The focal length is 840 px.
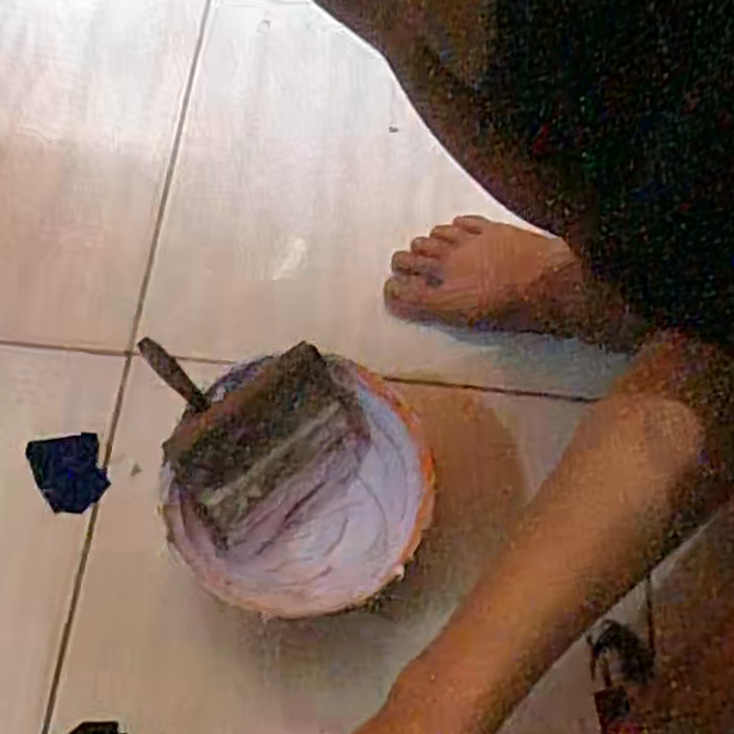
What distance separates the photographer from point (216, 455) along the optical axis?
1.733ft

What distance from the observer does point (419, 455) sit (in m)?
0.55

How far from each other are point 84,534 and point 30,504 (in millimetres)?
49

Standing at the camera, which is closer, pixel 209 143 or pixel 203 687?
pixel 203 687

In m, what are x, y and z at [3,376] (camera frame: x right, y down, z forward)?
(-0.279, 0.007, 0.636)

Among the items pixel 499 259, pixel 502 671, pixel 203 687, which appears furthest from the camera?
pixel 499 259

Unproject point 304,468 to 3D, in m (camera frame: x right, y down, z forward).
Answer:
(-0.042, 0.069, 0.568)

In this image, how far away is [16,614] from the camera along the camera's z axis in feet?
1.89

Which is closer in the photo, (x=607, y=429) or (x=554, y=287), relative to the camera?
(x=607, y=429)

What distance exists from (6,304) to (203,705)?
61.4 cm

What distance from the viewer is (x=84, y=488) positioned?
60.9 cm

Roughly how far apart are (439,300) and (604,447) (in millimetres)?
265

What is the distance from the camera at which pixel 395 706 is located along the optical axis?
0.40m

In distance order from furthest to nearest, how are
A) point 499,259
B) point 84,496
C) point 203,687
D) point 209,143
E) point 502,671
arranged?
1. point 209,143
2. point 499,259
3. point 84,496
4. point 203,687
5. point 502,671

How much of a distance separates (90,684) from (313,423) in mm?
227

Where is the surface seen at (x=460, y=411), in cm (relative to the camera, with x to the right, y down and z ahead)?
(6.2, 2.9, 56.0)

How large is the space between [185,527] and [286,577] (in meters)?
0.08

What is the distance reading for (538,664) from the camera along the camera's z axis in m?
0.41

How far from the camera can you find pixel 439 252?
687 mm

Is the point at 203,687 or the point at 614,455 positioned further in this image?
the point at 203,687

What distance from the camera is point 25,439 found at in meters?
0.62

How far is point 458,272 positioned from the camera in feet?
2.20
